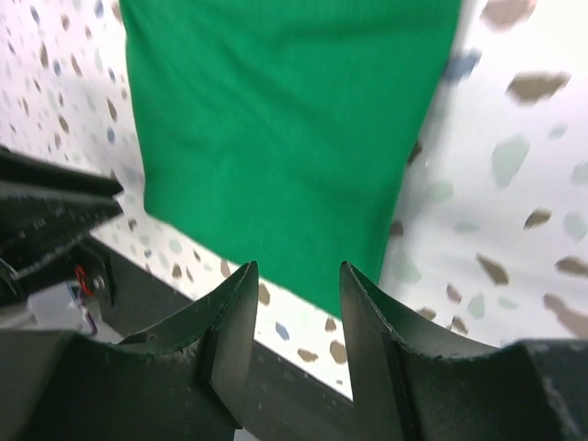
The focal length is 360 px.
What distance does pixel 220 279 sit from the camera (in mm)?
303

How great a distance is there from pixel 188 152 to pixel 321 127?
116 millimetres

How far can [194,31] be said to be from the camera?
215 millimetres

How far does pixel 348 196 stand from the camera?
18.9 centimetres

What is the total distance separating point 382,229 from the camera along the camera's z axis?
183 millimetres

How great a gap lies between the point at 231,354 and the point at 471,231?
0.129 meters

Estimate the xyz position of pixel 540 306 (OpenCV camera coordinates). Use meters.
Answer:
(0.108, 0.036, 0.162)

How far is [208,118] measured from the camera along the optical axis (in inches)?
9.33

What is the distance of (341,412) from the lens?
26.3 centimetres

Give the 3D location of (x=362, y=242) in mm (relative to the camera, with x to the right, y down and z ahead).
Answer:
(33, 8, 193)

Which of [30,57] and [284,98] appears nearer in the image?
[284,98]

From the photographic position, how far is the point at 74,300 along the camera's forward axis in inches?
20.98

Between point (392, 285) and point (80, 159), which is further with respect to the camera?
point (80, 159)

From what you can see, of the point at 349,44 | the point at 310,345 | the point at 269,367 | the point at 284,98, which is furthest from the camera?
the point at 269,367

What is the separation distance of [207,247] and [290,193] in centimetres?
9.6

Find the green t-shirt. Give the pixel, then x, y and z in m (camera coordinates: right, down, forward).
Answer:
(277, 130), at (-0.014, -0.054, 0.203)

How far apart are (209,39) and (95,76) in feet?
0.563

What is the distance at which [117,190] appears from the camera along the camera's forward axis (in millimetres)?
295
